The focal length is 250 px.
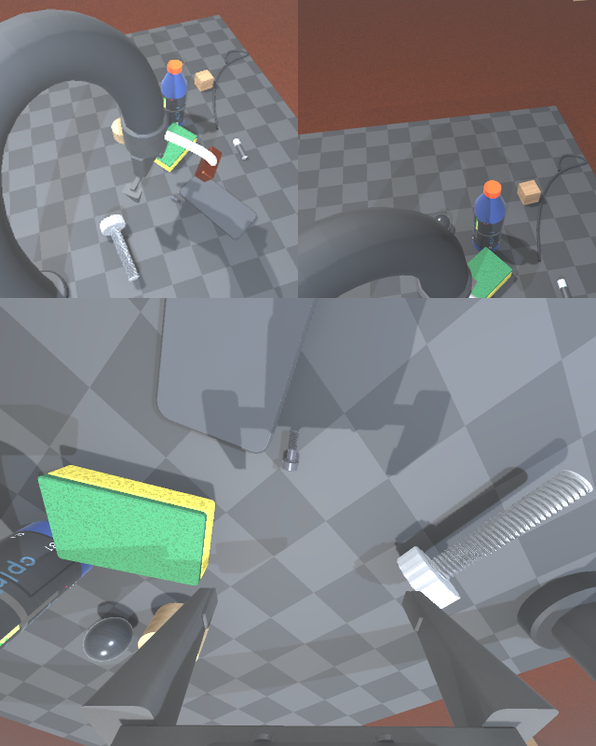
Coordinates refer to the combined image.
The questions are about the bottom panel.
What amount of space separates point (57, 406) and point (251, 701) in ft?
1.255

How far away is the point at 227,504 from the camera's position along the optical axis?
0.635ft

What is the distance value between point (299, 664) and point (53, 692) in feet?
1.137

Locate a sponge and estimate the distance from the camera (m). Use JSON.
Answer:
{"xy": [128, 524], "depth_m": 0.173}

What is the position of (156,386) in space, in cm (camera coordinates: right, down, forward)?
(-8.8, -8.4, 15.3)

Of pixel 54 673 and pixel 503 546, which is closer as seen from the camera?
pixel 503 546

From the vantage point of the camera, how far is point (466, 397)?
0.154 meters

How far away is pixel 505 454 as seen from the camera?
171 mm

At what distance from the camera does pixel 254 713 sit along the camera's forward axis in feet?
1.192

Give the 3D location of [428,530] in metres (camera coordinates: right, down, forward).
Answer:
(0.107, 0.007, 0.203)

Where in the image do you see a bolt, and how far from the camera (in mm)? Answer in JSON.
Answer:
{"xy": [292, 450], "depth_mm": 163}

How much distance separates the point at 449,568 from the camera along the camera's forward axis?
0.184 m

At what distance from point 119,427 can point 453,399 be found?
218 millimetres

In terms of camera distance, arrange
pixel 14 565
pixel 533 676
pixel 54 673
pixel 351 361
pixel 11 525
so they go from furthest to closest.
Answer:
1. pixel 533 676
2. pixel 54 673
3. pixel 11 525
4. pixel 14 565
5. pixel 351 361

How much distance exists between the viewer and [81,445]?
17.2cm

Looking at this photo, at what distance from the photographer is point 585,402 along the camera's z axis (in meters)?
0.155

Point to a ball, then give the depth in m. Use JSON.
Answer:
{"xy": [108, 639], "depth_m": 0.232}

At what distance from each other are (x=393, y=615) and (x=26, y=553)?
310 mm

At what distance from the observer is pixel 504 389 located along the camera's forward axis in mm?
152

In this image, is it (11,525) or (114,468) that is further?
(11,525)
